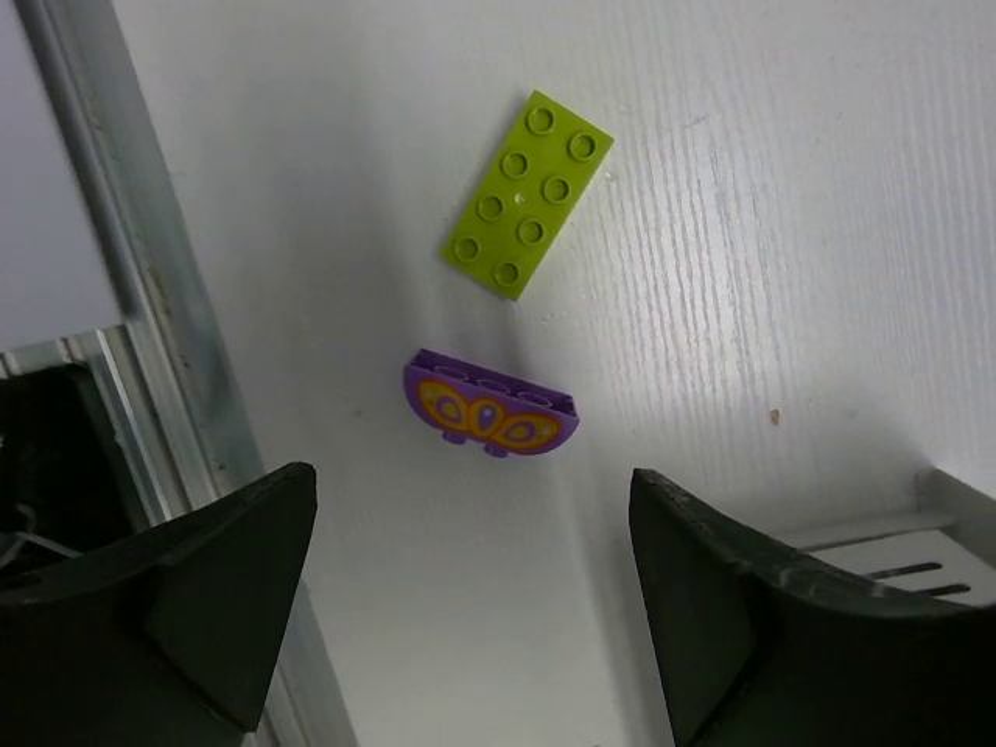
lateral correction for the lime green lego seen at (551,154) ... Right
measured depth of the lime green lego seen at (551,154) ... 205 mm
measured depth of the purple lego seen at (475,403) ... 215 mm
